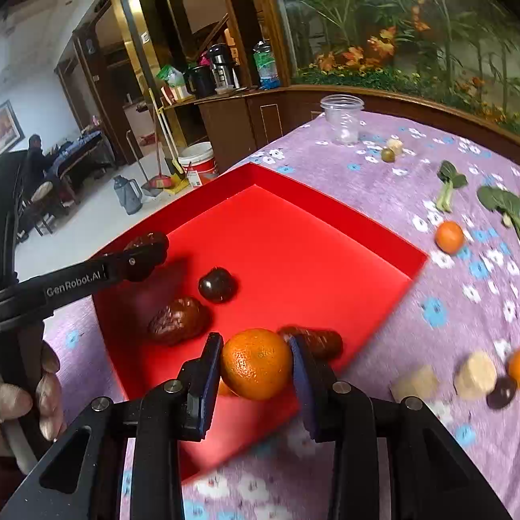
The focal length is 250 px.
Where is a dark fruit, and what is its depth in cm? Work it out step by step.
Position in the image: (216, 286)
Opposite edges: (207, 273), (228, 300)
Size in the image = √((228 - 207)² + (300 - 273)²) = 34 px
Actual size ≈ 2.7 cm
Depth = focal length · actual size / size in the image = 250 · 2.7 / 34 = 19.9 cm
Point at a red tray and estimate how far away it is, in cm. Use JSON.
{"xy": [307, 261], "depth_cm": 21.6}
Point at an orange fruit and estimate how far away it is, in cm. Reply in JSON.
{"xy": [256, 369], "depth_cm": 9.7}
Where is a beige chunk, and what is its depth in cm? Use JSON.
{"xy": [421, 383], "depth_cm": 10.8}
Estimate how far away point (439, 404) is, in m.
0.116
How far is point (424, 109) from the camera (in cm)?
72.3
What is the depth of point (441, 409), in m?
0.113
